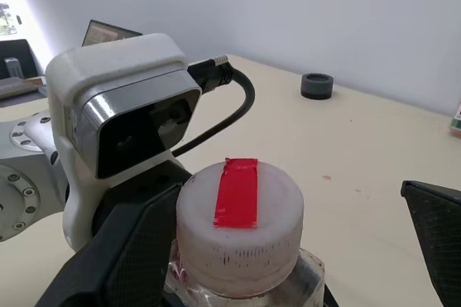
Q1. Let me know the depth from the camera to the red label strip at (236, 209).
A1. 9.7 centimetres

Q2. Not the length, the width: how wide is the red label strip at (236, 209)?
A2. 1.2 centimetres

